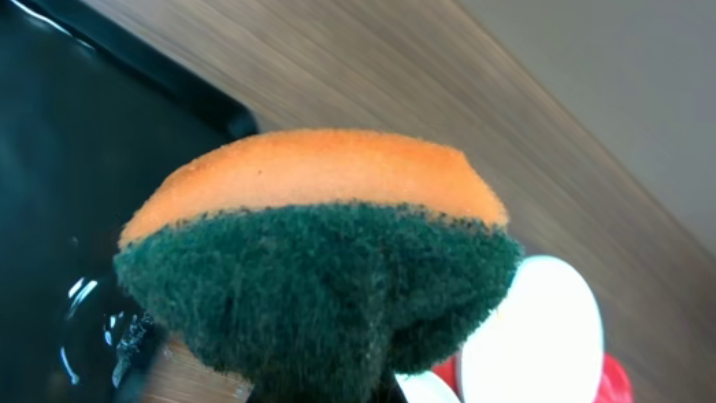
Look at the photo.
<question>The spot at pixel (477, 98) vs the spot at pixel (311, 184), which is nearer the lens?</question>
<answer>spot at pixel (311, 184)</answer>
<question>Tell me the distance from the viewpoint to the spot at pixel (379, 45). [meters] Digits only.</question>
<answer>0.401</answer>
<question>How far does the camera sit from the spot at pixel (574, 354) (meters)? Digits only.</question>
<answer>0.463</answer>
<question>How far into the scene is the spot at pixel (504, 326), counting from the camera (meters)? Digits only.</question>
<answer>0.430</answer>
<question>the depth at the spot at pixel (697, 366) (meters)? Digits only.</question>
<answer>0.642</answer>
